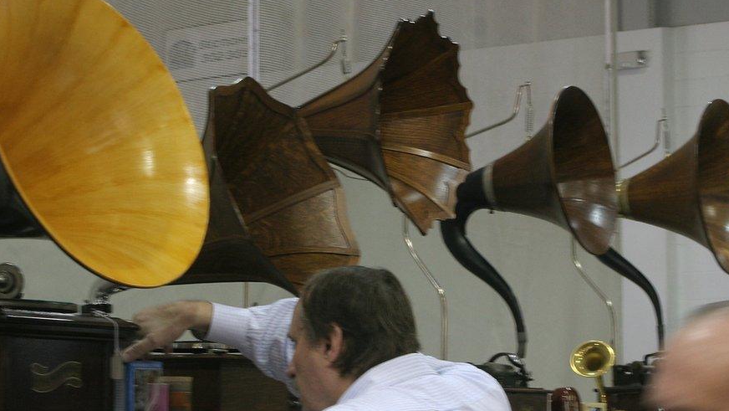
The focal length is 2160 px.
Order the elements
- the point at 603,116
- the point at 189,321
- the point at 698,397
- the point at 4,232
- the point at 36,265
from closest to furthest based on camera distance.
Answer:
1. the point at 698,397
2. the point at 4,232
3. the point at 189,321
4. the point at 36,265
5. the point at 603,116

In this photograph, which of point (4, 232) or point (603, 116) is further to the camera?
point (603, 116)

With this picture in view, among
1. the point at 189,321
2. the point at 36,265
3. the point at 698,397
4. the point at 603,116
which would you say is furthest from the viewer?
the point at 603,116

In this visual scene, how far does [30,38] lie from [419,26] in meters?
2.41

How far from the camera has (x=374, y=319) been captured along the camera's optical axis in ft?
9.54

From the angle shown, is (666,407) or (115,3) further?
(115,3)

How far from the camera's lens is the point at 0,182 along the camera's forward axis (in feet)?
9.87

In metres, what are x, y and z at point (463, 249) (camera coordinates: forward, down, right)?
(7.08, 0.14, 0.33)

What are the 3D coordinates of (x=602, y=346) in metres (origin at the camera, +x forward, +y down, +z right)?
(7.57, 0.50, 0.84)

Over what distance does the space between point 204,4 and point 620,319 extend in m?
5.66

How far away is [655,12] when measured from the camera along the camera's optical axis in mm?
12423

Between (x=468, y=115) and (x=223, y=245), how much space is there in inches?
79.8

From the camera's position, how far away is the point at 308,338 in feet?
9.72

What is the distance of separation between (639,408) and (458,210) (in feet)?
4.00

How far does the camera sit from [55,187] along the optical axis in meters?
3.68

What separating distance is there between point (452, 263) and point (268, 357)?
5245 mm

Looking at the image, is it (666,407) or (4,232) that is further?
(4,232)

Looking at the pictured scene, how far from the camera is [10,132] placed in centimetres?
359

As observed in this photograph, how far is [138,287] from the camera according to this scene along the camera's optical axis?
3.45 meters

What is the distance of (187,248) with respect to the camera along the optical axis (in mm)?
3815

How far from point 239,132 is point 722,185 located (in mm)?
4335

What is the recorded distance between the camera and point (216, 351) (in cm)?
426

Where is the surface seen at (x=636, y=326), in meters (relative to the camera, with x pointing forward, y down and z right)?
(11.27, 0.63, 1.42)
